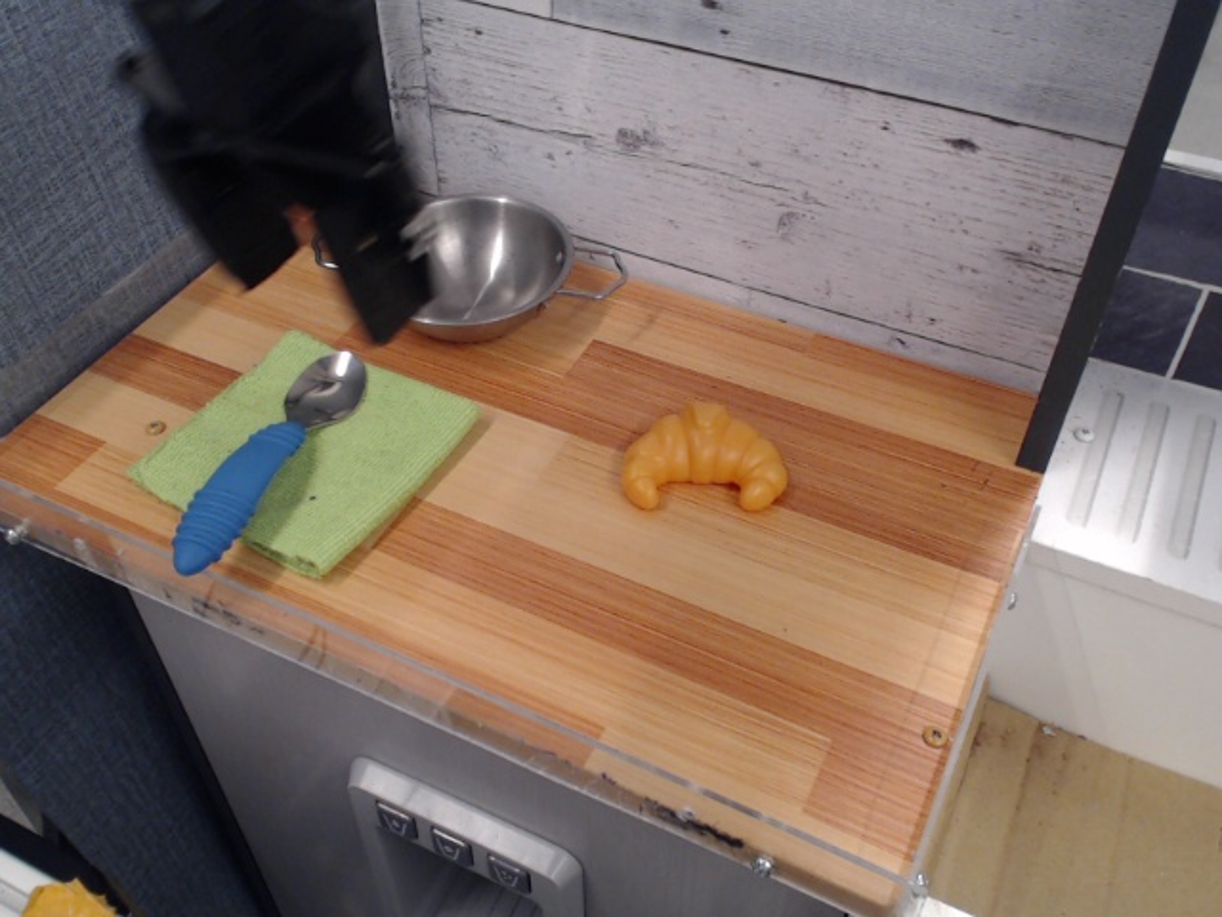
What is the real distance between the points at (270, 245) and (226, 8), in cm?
9.9
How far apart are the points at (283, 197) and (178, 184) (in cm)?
3.4
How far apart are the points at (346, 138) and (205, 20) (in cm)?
3.9
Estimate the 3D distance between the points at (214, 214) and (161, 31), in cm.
6.8
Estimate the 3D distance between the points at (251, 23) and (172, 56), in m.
0.02
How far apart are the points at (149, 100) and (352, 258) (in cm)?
7.5
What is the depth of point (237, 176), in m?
0.32
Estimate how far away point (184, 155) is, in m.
0.32
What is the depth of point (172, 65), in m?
0.28
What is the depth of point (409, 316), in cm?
32.8
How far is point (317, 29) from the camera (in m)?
0.28
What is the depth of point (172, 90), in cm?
30.3
